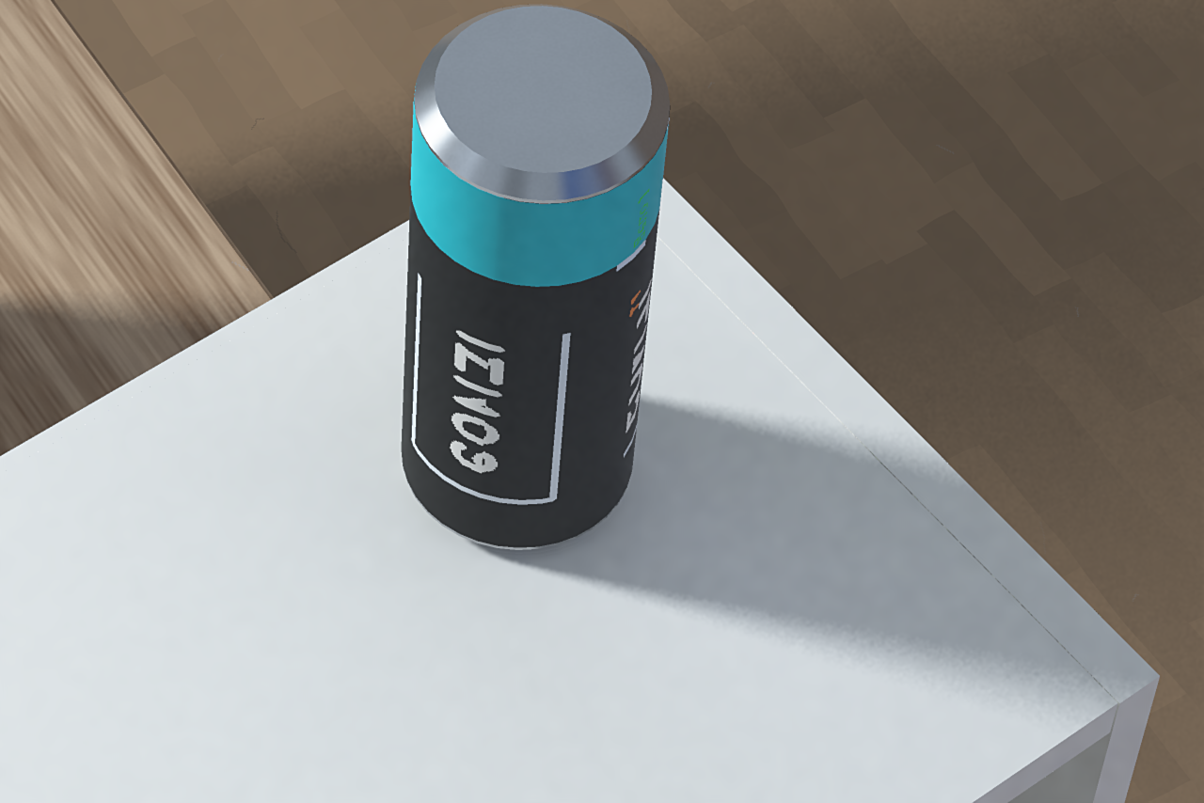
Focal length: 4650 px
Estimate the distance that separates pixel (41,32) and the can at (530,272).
0.71 meters
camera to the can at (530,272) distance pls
0.97 meters
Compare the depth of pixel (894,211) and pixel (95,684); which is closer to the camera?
pixel (95,684)
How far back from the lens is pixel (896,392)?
2.33 meters
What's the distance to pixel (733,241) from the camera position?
2.38 meters
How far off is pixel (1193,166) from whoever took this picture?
2.43 meters
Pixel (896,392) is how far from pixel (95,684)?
1.33 meters
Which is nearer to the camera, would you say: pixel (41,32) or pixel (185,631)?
pixel (185,631)
